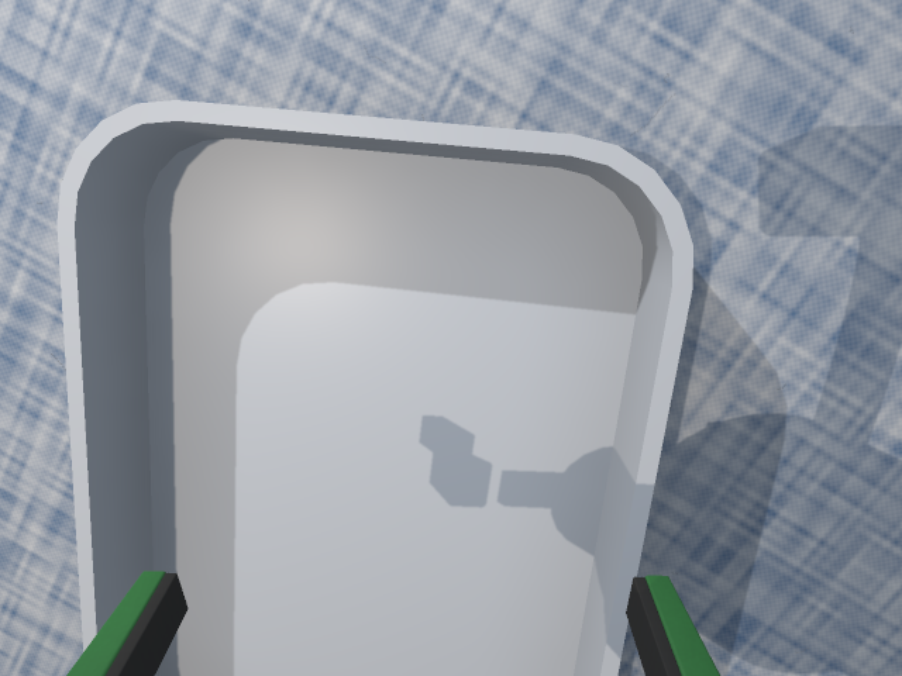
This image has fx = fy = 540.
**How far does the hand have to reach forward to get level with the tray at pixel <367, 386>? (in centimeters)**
9.7cm.

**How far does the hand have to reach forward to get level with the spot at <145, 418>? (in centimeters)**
9.8cm.

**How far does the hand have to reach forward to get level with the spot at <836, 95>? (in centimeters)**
11.2cm.

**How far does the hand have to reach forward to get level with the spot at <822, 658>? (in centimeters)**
6.1cm.

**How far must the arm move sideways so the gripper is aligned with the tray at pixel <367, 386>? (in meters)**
0.023m to the left.

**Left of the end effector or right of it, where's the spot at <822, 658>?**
Right.

